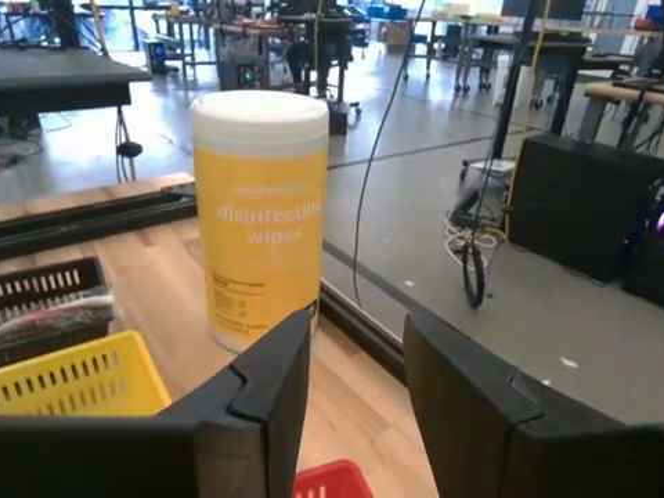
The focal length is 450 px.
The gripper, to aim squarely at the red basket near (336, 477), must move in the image down.
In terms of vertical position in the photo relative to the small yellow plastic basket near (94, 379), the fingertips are further up.
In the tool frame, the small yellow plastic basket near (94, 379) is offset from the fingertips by 7.2 in left, 5.9 in down and 7.2 in forward.
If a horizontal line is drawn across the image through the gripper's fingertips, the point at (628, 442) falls below it.
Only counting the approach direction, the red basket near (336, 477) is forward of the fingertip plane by 3.7 in.
